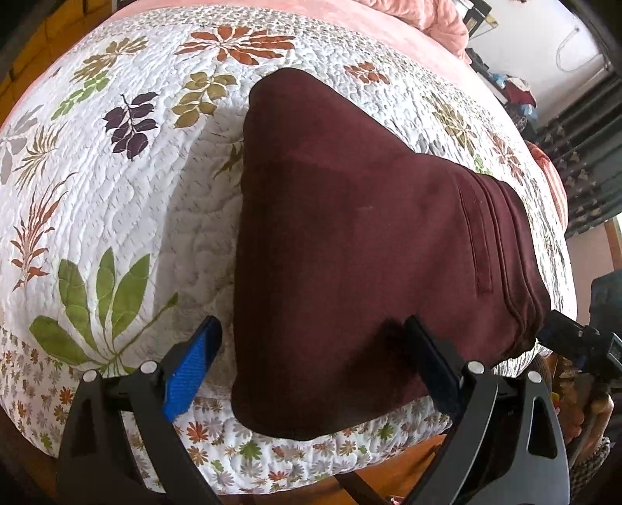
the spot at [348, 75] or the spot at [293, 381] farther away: spot at [348, 75]
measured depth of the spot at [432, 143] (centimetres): 27
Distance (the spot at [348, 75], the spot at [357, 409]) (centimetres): 36
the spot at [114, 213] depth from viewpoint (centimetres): 13
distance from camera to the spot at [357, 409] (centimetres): 10
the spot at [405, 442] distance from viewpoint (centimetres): 14
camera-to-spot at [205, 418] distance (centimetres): 11
